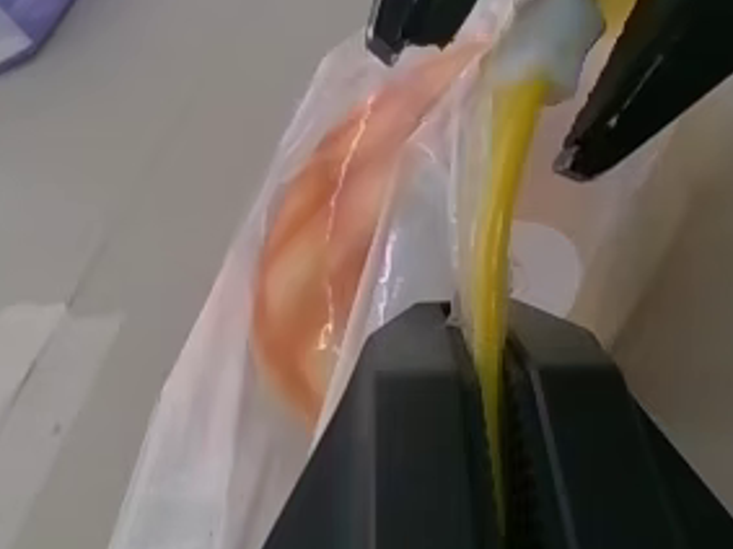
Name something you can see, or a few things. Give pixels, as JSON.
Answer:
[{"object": "clear plastic bag", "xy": [185, 532]}]

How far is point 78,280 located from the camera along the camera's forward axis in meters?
0.31

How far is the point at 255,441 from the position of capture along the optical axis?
0.22 metres

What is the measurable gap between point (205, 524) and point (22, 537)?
0.188 feet

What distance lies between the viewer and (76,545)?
9.00 inches

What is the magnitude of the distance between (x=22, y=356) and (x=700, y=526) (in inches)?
10.14

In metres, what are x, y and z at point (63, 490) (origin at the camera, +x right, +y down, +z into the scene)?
(-0.072, 0.052, 0.245)

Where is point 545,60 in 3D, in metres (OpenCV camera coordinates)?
(0.017, -0.021, 0.100)

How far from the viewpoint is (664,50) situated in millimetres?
92

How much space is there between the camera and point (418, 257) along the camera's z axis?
0.357 feet

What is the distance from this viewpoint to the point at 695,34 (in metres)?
0.09

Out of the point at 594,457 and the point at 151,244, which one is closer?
the point at 594,457

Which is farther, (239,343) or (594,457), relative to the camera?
(239,343)

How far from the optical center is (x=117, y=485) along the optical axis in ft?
0.77

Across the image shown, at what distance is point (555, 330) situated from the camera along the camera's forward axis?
8.8 cm

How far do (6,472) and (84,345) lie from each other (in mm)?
40

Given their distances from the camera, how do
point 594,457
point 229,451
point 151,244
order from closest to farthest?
point 594,457
point 229,451
point 151,244

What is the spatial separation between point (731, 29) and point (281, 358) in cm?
12.0
